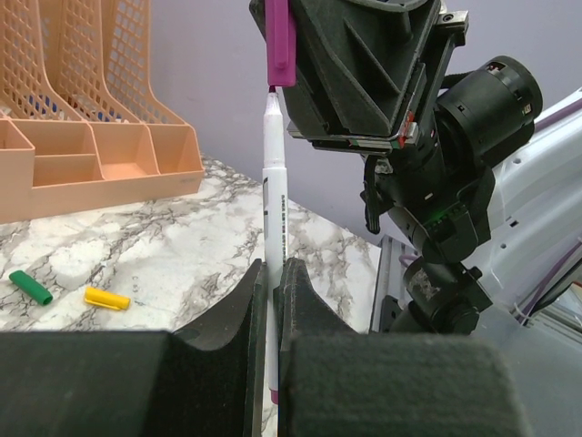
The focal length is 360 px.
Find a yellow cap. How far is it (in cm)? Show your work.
Location: (106, 298)
Endpoints: (85, 293), (128, 306)
Size in pixels = √((128 − 85)² + (306 − 293)²) = 45 px
Physical size ≈ 4.1 cm
Distance from the camera = focal length × physical size ÷ size in pixels = 360 × 4.1 ÷ 45 = 32.8 cm
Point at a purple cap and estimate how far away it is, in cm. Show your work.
Location: (279, 42)
Endpoints: (266, 44), (296, 44)
Size in pixels = 296 − 266 = 30 px
Physical size ≈ 1.1 cm
Distance from the camera = focal length × physical size ÷ size in pixels = 360 × 1.1 ÷ 30 = 13.2 cm
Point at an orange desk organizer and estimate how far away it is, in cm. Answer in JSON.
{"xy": [81, 137], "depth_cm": 43.9}
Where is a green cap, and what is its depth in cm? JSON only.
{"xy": [31, 287], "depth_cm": 31.5}
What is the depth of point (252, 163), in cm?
73.5
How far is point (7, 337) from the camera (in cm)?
3.4
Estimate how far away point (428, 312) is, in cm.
38.6
